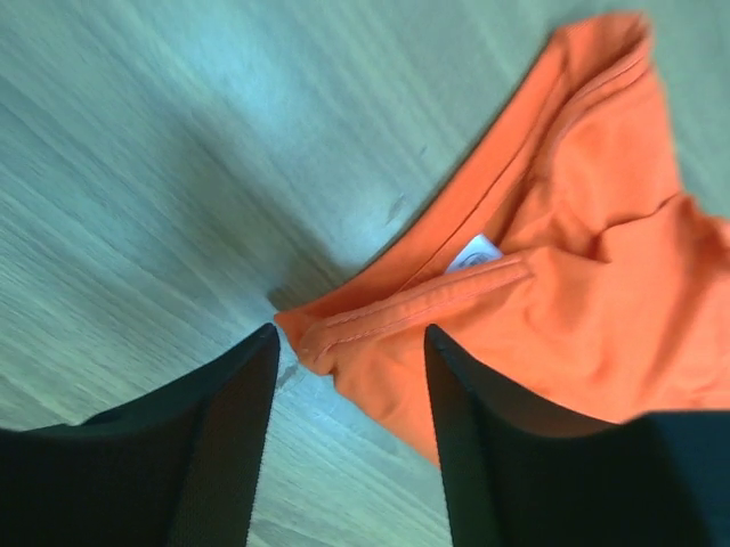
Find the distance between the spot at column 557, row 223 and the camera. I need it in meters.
About 0.211m.
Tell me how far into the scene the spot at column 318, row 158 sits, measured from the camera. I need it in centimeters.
It's 17.5cm away.
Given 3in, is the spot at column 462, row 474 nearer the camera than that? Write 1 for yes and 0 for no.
0
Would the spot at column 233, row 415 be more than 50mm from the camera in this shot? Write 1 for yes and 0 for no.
1
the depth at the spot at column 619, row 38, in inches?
I'd say 7.4in.
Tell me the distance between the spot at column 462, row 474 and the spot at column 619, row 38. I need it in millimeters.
They're about 192mm apart.
